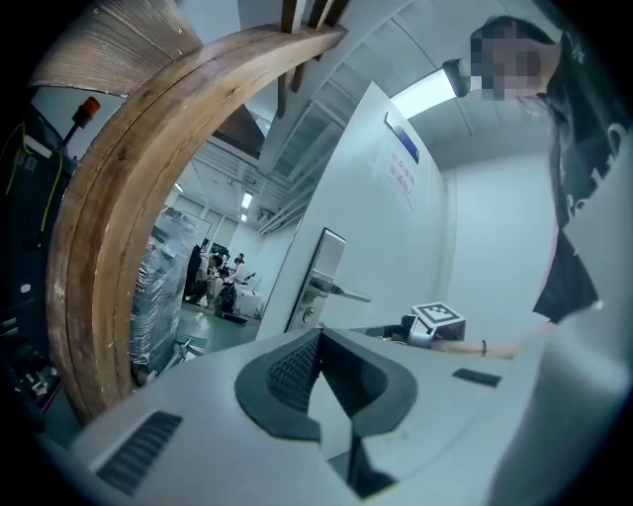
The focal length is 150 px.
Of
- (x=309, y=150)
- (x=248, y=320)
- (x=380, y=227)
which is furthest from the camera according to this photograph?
(x=248, y=320)

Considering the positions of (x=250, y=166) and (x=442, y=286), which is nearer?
(x=442, y=286)

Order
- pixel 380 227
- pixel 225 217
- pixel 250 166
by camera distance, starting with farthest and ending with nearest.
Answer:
pixel 225 217 > pixel 250 166 > pixel 380 227

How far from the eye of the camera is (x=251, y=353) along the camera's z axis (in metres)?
0.065

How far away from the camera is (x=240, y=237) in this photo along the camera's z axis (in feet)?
11.722

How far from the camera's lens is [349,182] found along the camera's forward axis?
0.394 meters

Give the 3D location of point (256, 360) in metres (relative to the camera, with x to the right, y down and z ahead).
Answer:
(-0.030, 0.052, 0.060)

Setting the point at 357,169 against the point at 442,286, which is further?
the point at 442,286

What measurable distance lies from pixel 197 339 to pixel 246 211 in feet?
10.417

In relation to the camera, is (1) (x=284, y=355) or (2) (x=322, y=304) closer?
(1) (x=284, y=355)

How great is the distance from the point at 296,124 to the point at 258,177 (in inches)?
66.19

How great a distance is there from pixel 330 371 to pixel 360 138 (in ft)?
1.926

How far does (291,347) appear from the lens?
7.6 centimetres

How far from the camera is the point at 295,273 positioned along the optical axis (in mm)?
326

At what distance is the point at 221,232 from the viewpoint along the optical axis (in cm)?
353.7

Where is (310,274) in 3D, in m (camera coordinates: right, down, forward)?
(-0.019, 0.047, 0.336)

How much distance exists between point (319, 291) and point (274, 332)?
142 millimetres

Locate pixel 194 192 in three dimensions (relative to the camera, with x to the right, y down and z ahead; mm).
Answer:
(-3405, -1694, 3245)

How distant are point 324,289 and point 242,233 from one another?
12.566 ft

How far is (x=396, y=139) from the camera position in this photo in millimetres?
525

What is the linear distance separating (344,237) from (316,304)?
0.610 feet

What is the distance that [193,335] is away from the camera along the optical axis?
3.882ft

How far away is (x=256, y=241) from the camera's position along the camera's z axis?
147.31 inches
